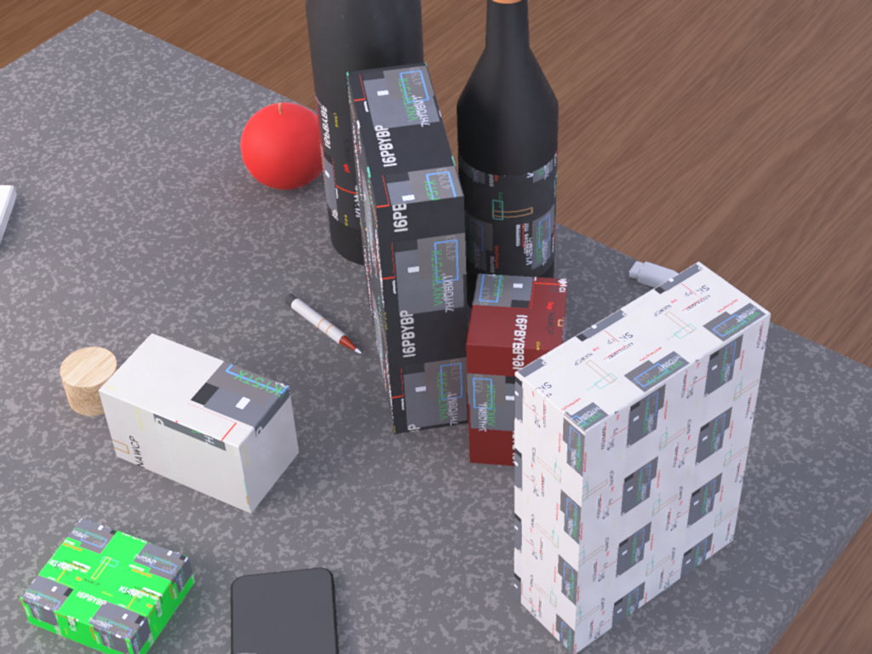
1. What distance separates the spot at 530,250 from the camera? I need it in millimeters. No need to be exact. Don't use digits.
one thousand one hundred eighty-three millimetres
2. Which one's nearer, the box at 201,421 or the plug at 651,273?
the box
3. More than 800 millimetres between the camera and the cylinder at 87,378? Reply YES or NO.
YES
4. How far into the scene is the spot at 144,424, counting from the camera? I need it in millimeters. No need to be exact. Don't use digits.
one thousand eighty-nine millimetres
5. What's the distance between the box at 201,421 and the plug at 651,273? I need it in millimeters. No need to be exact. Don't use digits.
four hundred three millimetres
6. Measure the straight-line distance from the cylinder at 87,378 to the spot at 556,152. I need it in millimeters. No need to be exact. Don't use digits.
three hundred ninety-six millimetres
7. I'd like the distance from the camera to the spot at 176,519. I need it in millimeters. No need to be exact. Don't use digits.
one thousand ninety-six millimetres
